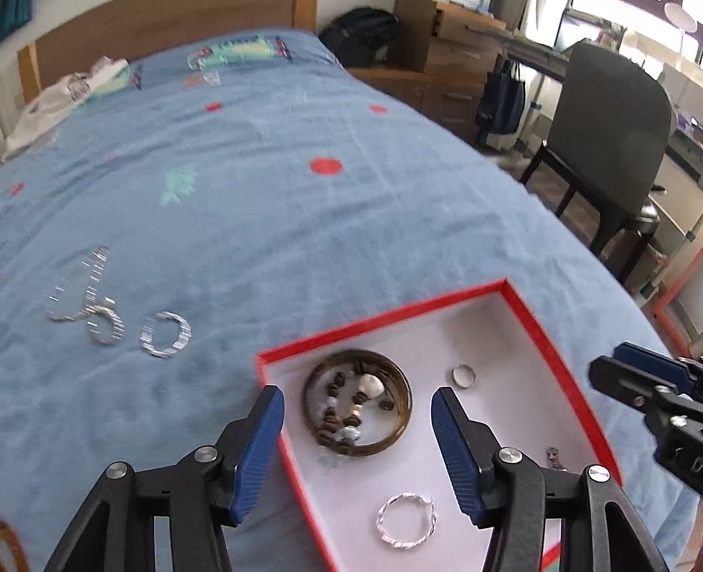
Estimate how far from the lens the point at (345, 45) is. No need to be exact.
117 centimetres.

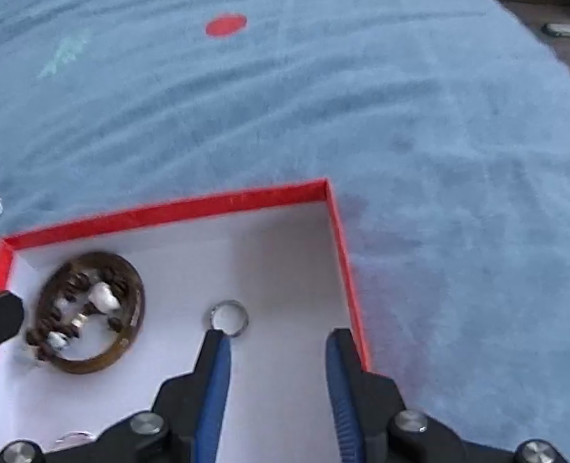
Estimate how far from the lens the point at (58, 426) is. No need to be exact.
19 centimetres.

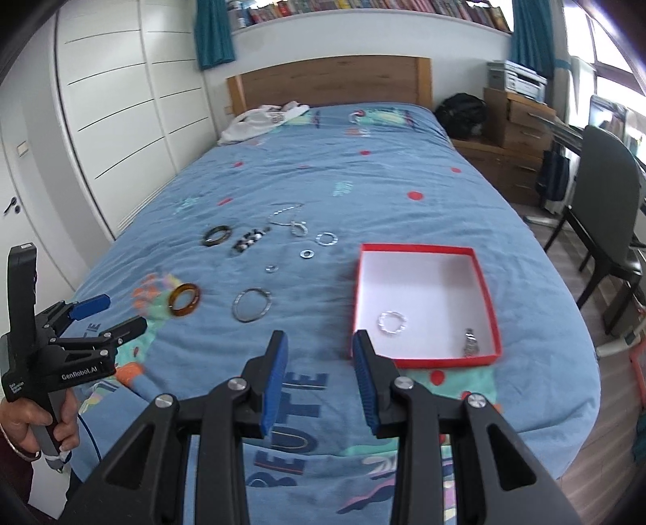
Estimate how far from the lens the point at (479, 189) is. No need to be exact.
63 centimetres.

